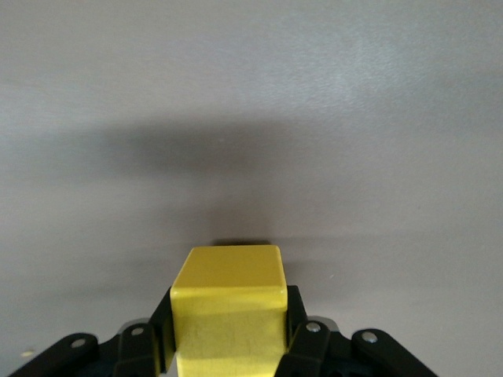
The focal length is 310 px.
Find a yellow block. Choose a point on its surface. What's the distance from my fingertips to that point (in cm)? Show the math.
Where the fingertips would meet: pixel (233, 300), depth ≈ 16.4 cm
Yellow block: pixel (229, 288), depth ≈ 12.8 cm
Forward = object depth − fingertip depth = 12.8 − 16.4 = -3.6 cm
Right of the fingertips ≈ 0.1 cm
Down from the fingertips ≈ -1.8 cm
Straight-line distance = √(forward² + right² + down²) = √((-3.6)² + 0.1² + (-1.8)²) = 4.0 cm
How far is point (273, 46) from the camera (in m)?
0.156
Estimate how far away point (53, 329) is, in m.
0.200
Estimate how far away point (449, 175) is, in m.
0.169
